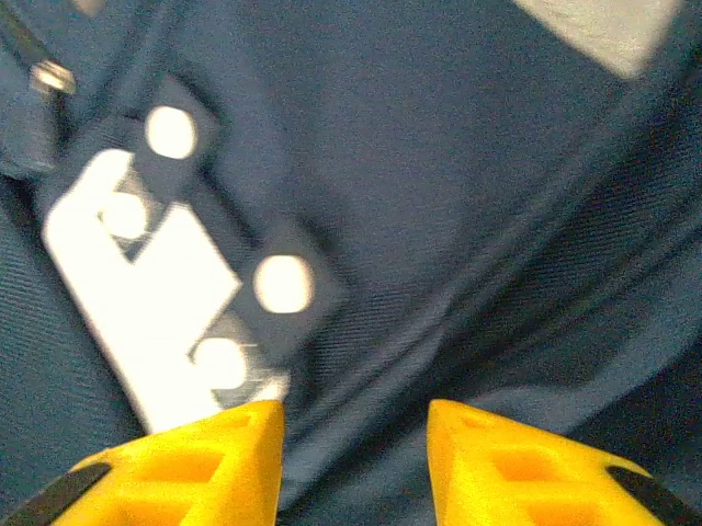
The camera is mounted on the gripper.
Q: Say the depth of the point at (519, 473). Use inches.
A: ~2.9 in
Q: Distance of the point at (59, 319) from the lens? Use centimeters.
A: ~15.2 cm
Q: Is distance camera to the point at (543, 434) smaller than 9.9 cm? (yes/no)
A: yes
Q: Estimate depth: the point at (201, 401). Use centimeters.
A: ~12.6 cm
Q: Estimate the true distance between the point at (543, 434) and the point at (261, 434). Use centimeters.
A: ~4.9 cm
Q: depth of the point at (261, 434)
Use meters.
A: ~0.075 m
